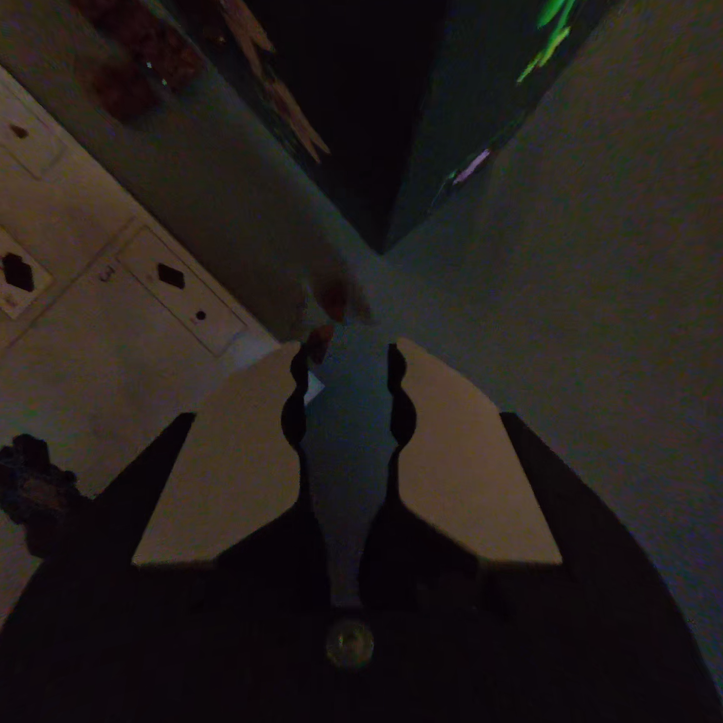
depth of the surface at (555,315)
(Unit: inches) It's roughly 6.1 inches from the lens.
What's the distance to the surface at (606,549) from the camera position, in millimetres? Depth: 64 millimetres.
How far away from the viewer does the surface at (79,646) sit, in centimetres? Roughly 5.0 centimetres from the viewpoint.
